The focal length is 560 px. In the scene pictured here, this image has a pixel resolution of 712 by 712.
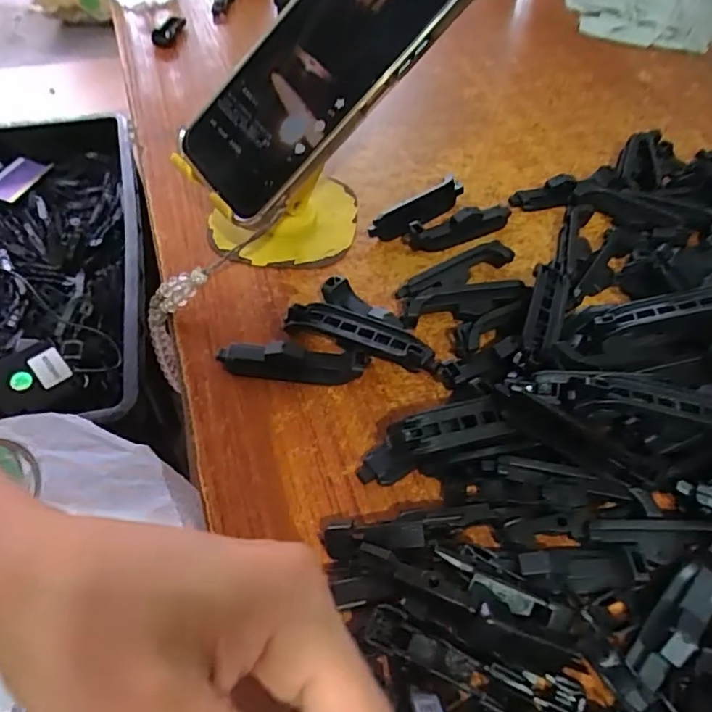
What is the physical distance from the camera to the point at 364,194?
373 millimetres

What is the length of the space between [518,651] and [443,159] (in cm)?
32.5

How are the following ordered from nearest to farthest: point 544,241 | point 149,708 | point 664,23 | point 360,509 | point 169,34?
1. point 149,708
2. point 360,509
3. point 544,241
4. point 169,34
5. point 664,23

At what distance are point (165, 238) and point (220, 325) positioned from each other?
7.8cm

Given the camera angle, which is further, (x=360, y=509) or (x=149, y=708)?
(x=360, y=509)

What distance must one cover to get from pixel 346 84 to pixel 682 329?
0.211 meters

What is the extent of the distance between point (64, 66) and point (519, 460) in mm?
1756

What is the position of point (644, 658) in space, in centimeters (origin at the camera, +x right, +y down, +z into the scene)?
(10.7, 11.3, 20.8)

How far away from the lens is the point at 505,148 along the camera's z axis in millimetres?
420

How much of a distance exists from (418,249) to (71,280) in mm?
606

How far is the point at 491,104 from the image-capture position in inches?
18.21

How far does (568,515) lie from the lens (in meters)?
0.236

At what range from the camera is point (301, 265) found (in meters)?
0.333

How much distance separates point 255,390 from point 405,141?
0.241 meters

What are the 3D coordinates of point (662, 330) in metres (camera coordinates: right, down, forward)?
(0.159, -0.013, 0.290)

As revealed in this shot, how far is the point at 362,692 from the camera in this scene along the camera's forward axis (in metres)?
0.127

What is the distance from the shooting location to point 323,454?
26.3 cm

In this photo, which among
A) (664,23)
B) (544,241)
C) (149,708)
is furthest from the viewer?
(664,23)

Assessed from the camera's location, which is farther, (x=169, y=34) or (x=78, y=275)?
(x=78, y=275)

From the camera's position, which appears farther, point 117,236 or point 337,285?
point 117,236

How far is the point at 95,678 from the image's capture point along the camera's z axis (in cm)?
11.3

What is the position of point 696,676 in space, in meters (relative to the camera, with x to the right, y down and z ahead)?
(0.120, 0.113, 0.196)

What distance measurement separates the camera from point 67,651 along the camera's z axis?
0.382 feet
